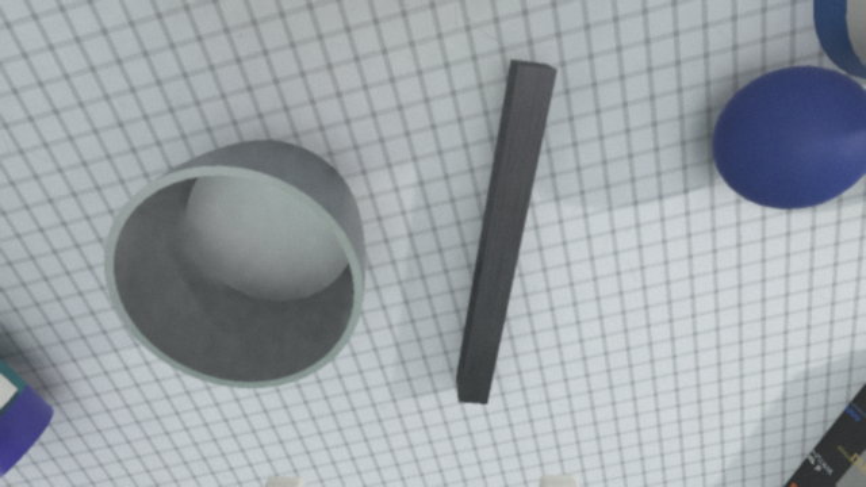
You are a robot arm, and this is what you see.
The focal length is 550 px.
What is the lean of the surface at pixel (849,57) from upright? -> 0 deg.
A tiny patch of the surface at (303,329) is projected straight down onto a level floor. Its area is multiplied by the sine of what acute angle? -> 6 deg.
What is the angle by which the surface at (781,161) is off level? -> 36 deg.
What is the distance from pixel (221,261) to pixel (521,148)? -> 4.5 in.
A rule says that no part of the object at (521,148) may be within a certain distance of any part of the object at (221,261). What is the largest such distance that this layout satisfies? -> 1.6 in.
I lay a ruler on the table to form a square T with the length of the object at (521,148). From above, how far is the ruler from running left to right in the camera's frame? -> 10 deg.
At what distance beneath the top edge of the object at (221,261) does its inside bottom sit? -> 1.7 in.
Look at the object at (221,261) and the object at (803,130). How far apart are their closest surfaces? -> 4.4 in.
